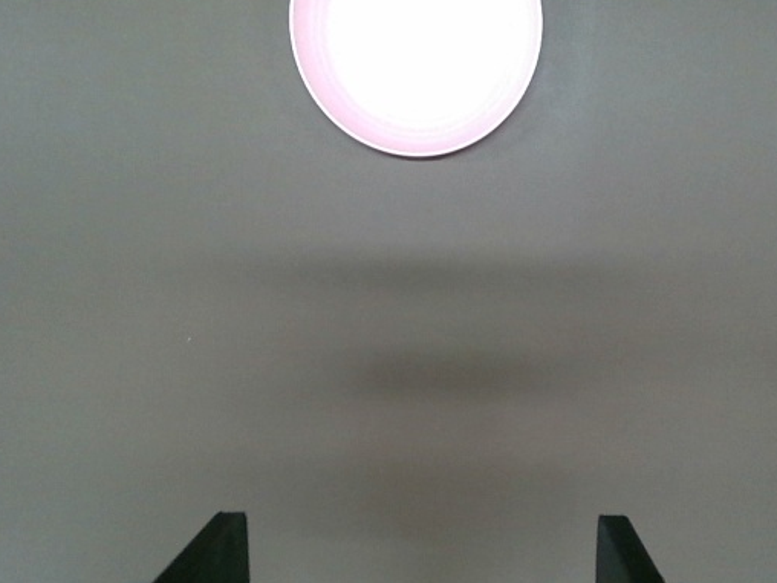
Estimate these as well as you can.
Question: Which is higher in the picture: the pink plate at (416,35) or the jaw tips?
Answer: the pink plate at (416,35)

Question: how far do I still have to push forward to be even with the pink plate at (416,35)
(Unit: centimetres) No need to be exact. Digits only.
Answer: 34

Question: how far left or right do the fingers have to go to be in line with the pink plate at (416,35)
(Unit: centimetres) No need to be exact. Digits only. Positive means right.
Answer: -3

